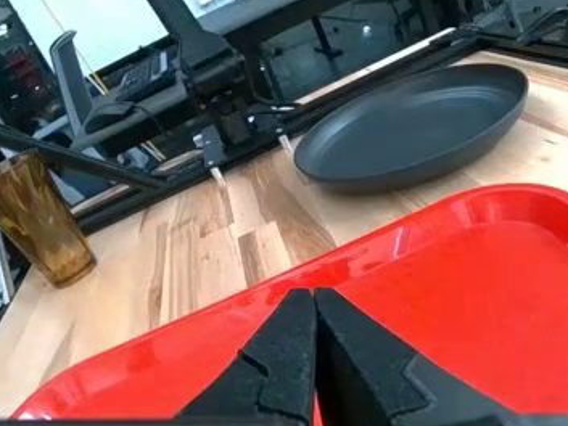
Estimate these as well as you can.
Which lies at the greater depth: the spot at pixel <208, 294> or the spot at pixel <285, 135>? The spot at pixel <285, 135>.
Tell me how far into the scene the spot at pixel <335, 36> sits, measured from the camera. Roughly 151.9 inches.
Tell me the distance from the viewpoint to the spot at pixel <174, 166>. Roughly 32.6 inches.
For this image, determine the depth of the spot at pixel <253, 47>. Roughly 42.8 inches.
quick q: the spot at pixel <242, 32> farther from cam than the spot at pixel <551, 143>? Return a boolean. True
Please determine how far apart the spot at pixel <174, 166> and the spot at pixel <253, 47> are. Roughly 15.4 inches.
